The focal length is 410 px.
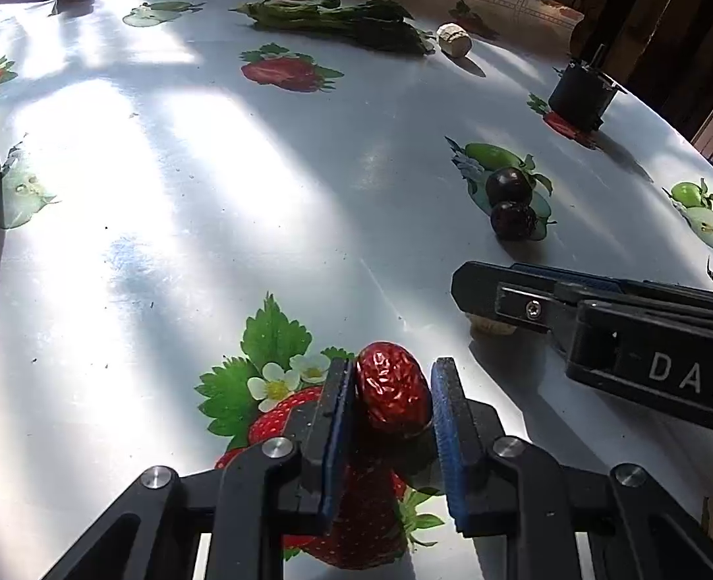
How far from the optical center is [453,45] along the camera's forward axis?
0.34m

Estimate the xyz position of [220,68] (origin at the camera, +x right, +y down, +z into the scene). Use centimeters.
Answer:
(-9.8, -15.1, 24.0)

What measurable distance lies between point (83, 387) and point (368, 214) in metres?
0.14

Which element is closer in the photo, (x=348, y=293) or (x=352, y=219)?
(x=348, y=293)

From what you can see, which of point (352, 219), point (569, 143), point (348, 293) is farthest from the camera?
point (569, 143)

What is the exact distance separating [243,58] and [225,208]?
6.46 inches

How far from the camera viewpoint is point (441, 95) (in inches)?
11.32

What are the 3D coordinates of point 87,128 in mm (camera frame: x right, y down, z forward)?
(-152, -85, 176)

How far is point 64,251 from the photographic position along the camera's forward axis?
133mm

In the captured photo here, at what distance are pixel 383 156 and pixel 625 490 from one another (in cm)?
19.5

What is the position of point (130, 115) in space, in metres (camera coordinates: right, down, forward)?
(-0.131, -0.095, 0.189)

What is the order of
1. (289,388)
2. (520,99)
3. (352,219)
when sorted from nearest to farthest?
(289,388) → (352,219) → (520,99)

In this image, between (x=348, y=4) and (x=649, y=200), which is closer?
(x=649, y=200)

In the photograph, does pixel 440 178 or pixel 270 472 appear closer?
pixel 270 472

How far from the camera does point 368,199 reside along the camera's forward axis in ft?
0.62

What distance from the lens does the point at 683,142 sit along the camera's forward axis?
0.34 meters

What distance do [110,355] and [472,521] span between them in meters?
0.12

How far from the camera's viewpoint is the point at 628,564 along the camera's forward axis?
0.148ft

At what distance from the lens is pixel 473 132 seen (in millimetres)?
260

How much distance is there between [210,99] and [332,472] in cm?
21.8

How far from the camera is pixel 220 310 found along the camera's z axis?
0.14 meters

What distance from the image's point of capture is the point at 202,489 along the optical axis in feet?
0.24

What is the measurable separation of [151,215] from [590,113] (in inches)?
15.06
